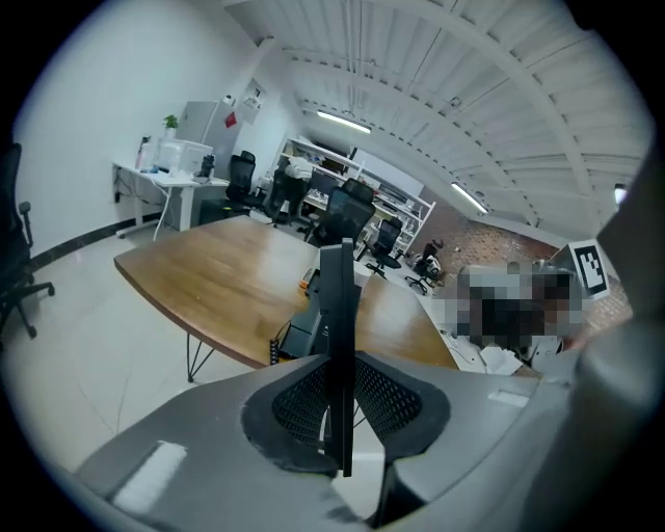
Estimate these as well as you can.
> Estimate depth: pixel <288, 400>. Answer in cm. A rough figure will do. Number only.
7
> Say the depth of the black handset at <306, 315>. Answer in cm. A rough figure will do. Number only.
28
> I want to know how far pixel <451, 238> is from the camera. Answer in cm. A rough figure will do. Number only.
400
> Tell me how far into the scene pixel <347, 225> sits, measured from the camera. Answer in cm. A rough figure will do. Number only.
151
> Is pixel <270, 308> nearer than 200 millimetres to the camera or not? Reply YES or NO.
NO.
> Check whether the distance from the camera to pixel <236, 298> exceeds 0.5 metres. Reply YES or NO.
NO.
